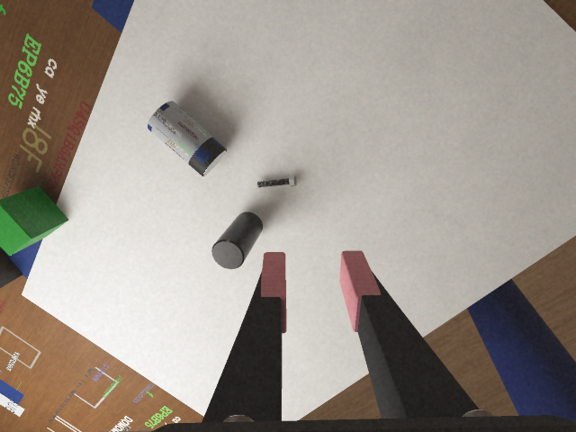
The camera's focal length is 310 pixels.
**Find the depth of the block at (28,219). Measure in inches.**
12.9 inches

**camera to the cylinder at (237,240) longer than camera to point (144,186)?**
No

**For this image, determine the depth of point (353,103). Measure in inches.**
10.1 inches

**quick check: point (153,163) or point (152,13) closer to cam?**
Point (152,13)

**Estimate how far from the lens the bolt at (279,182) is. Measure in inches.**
11.4 inches

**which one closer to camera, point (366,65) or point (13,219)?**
Point (366,65)

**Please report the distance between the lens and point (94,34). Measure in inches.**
10.8 inches

